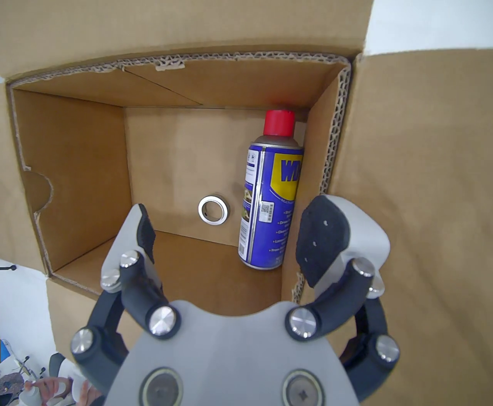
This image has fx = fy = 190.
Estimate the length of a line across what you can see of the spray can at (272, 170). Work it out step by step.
Physical span ≈ 19.5 cm
Endpoints: (258, 268), (281, 110)
Span in the image = √((281 − 258)² + (268 − 110)²) = 160 px
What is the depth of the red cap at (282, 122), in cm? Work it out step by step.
Physical span ≈ 3.3 cm
Endpoints: (265, 121), (294, 123)
Span in the image = √((294 − 265)² + (123 − 121)²) = 29 px
Distance from the camera = focal length × physical span / span in the image = 190 × 3.3 / 29 = 21.6 cm
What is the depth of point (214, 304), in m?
0.21
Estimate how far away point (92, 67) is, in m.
0.13
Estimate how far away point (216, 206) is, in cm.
30.4
